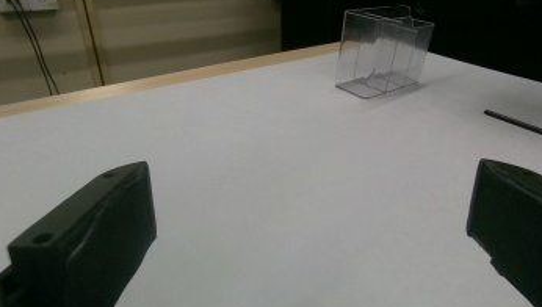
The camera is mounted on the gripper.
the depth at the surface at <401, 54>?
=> Around 44.0 cm.
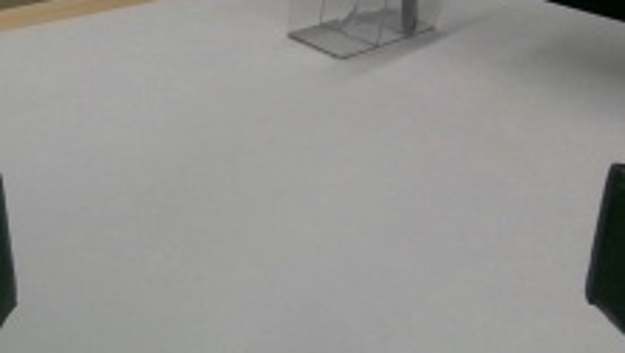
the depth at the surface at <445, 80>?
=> Around 43.8 cm.
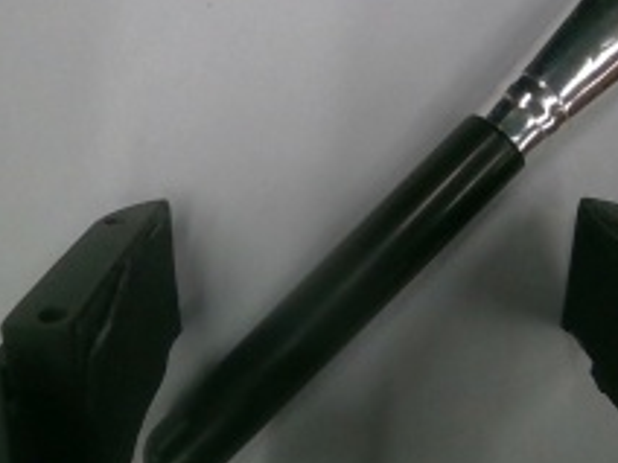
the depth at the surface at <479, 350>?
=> Around 10.7 cm.
